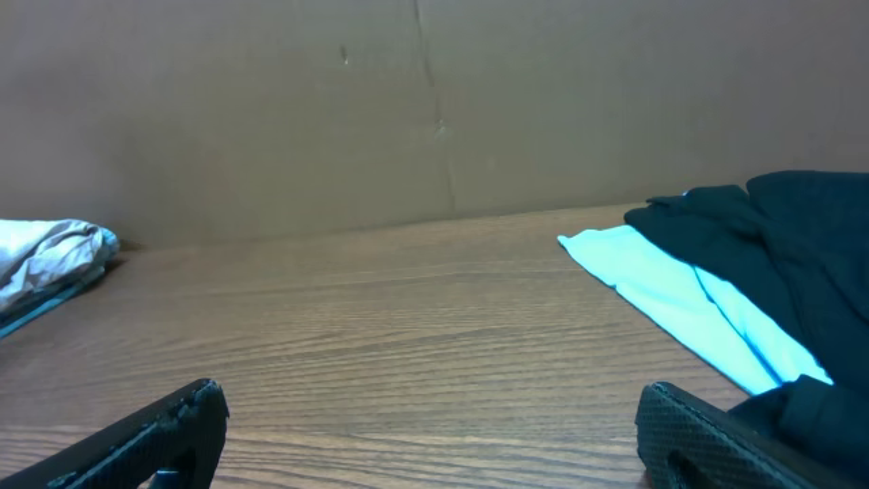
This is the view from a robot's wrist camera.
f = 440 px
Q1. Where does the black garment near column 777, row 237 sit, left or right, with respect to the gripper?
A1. right

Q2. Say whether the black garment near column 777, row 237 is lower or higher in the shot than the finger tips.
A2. higher

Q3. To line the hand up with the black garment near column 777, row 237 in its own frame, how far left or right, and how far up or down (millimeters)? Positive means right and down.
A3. [313, 89]

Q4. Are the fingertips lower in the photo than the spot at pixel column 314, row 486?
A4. no

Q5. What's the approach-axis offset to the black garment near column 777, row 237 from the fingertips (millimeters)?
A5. 293

